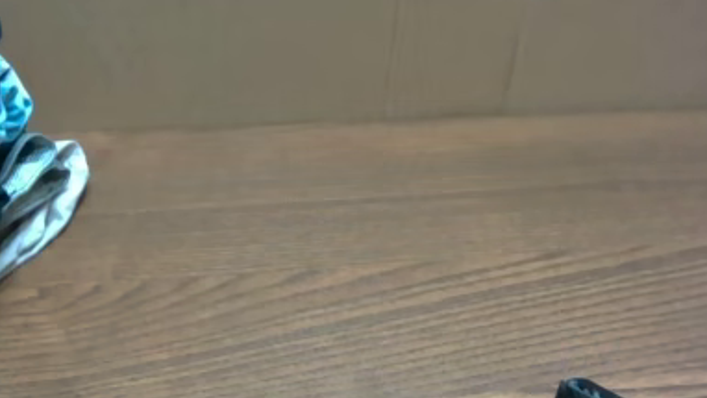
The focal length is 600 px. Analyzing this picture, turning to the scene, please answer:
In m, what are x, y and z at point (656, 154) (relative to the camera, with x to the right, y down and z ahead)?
(0.297, -0.045, 0.644)

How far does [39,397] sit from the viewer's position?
29.5 cm

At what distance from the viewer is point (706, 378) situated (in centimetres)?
37.1

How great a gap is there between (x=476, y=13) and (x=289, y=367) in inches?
17.52

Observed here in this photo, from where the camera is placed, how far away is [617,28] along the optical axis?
0.70 meters

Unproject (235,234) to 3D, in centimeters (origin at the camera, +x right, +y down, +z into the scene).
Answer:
(-8.9, 2.6, 44.6)

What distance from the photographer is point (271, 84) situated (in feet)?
1.99

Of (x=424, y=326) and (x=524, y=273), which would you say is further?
(x=524, y=273)

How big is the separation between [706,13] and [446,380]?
595 mm

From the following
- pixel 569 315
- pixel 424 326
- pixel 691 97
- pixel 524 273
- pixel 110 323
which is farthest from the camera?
pixel 691 97

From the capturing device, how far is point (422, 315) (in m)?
0.39

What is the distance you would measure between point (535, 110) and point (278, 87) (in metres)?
0.30

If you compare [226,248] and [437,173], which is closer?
[226,248]

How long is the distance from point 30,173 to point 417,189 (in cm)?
31.3

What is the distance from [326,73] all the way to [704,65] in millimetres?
458

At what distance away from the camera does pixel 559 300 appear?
41.9 centimetres

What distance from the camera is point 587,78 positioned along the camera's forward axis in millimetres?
722

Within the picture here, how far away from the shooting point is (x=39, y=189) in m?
0.40

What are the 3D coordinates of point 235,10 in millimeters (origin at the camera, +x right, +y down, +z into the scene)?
(-113, -180, 559)

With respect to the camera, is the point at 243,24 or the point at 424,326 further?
the point at 243,24

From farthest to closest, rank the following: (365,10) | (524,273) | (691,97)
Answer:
(691,97), (365,10), (524,273)

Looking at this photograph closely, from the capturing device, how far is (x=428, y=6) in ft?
2.03

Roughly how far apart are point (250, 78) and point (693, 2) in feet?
1.63
